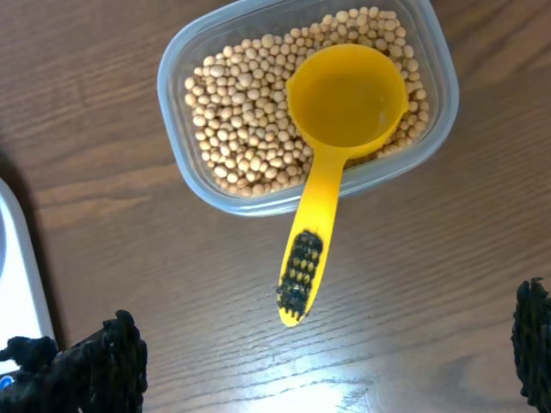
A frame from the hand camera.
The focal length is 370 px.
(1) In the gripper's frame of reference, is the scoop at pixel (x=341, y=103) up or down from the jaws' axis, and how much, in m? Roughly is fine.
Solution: up by 0.03 m
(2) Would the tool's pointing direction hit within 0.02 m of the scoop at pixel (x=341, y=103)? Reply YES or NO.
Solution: NO
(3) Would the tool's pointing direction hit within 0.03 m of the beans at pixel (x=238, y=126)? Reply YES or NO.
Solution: NO
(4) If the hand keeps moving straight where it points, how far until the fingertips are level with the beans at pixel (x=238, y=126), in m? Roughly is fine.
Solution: roughly 0.15 m
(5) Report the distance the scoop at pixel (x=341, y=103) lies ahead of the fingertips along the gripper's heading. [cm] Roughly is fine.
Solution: roughly 15 cm
